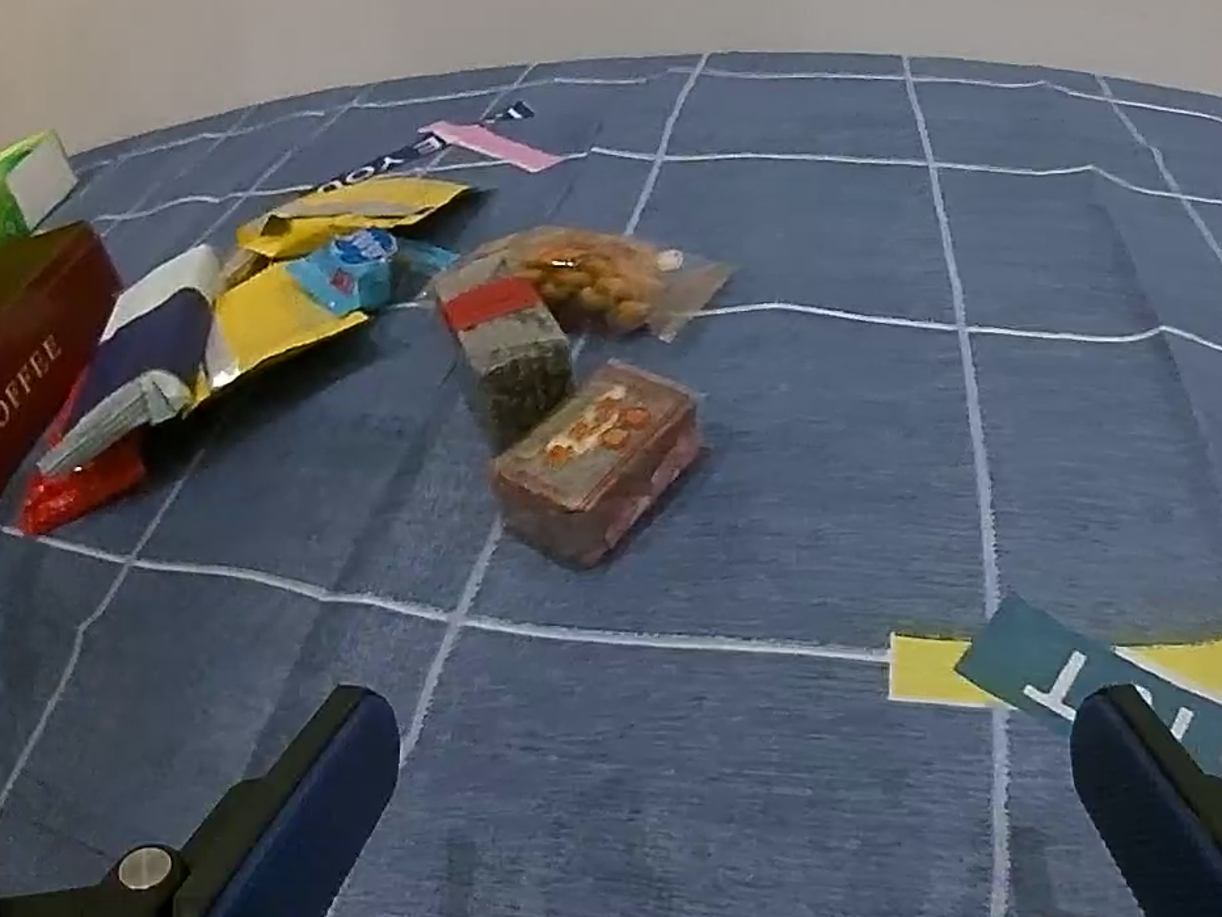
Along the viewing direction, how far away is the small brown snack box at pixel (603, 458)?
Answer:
7.6 in
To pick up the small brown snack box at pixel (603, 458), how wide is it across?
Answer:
1.4 in
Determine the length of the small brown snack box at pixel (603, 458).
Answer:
2.2 in
